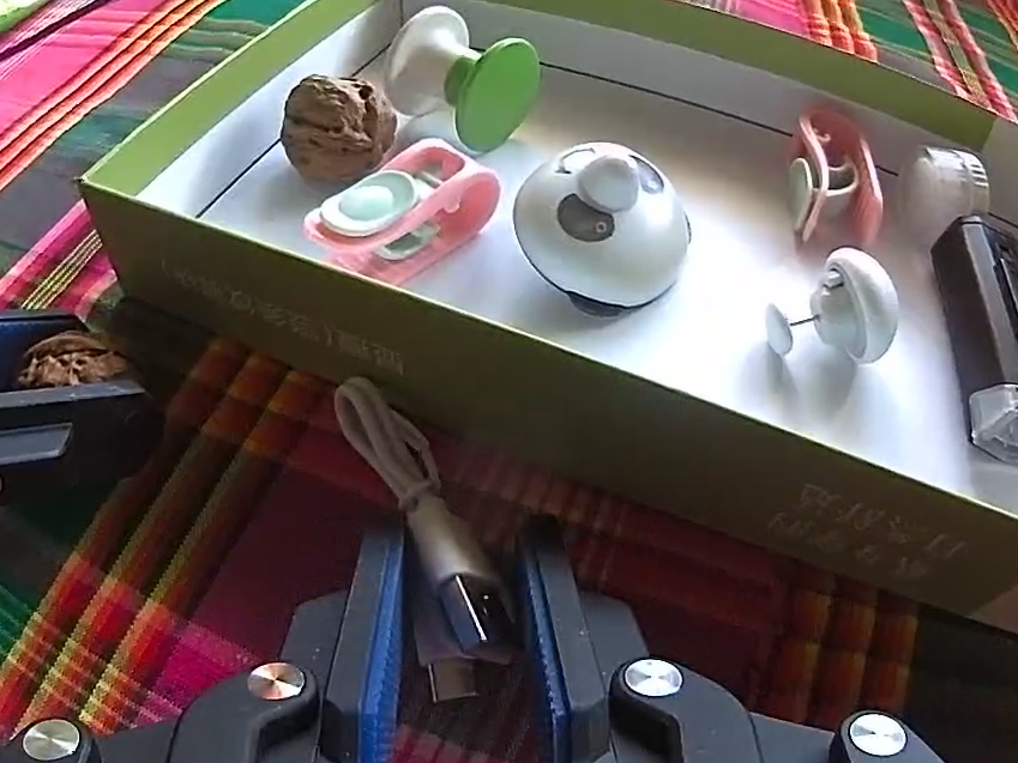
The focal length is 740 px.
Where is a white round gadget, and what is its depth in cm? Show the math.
Location: (601, 222)
Endpoints: (556, 158), (652, 299)
Apparent span = √((652 - 556)² + (299 - 158)²) = 171 px
Actual span ≈ 3.8 cm
Distance = focal length · actual span / apparent span = 740 · 3.8 / 171 = 16.4 cm
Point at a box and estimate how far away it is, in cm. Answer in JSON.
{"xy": [814, 455], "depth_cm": 10.1}
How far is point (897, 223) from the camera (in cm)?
18.4
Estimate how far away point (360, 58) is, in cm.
22.7
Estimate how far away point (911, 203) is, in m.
0.175
